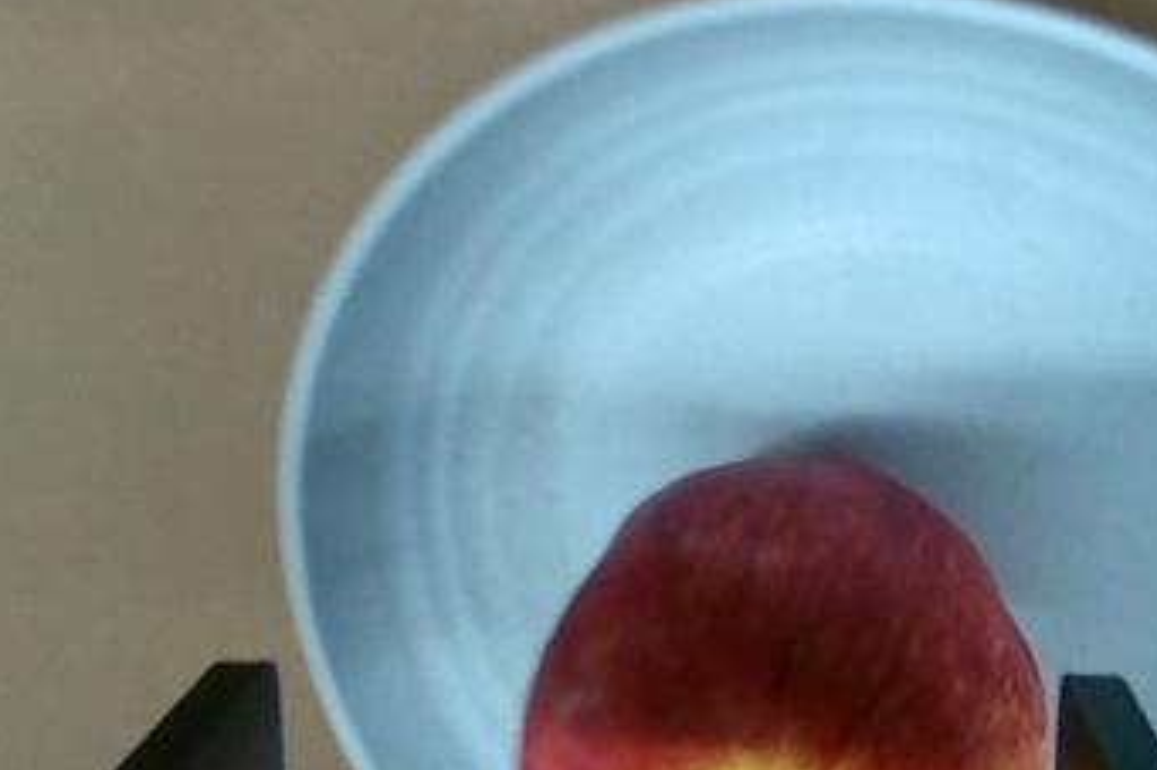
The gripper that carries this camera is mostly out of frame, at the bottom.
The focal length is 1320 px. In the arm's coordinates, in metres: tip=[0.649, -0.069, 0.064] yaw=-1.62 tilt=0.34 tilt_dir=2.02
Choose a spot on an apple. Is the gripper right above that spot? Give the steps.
Apple: pixel (785, 754)
Spot straight below the gripper: (671, 749)
Error right in the image ≈ 0.014 m
Error up in the image ≈ 0.002 m
Image right, in the arm's axes = (cos(yaw), sin(yaw)) = (cos(-1.62), sin(-1.62)) = (-0.049, -0.999)
Image up, in the arm's axes = (-sin(yaw), cos(yaw)) = (0.999, -0.049)
Move = error right × image right + error up × image up = 0.014 × (-0.049, -0.999) + 0.002 × (0.999, -0.049) = (0.001, -0.014) m
New position = tip + move = (0.649, -0.069) + (0.001, -0.014) = (0.650, -0.083) m
Distance to move = √(0.001² + (-0.014)²) = 0.014 m
Lined up (within 0.02 m)? 0.014 < 0.02, so yes
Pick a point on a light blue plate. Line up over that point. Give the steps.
Light blue plate: pixel (951, 235)
Spot straight below the gripper: (671, 749)
Error right in the image ≈ 0.024 m
Error up in the image ≈ 0.054 m
Image right, in the arm's axes = (cos(yaw), sin(yaw)) = (cos(-1.62), sin(-1.62)) = (-0.049, -0.999)
Image up, in the arm's axes = (-sin(yaw), cos(yaw)) = (0.999, -0.049)
Move = error right × image right + error up × image up = 0.024 × (-0.049, -0.999) + 0.054 × (0.999, -0.049) = (0.053, -0.027) m
New position = tip + move = (0.649, -0.069) + (0.053, -0.027) = (0.702, -0.096) m
Distance to move = √(0.053² + (-0.027)²) = 0.059 m
Lined up before the move (within 0.02 m)? 0.059 ≥ 0.02, so no
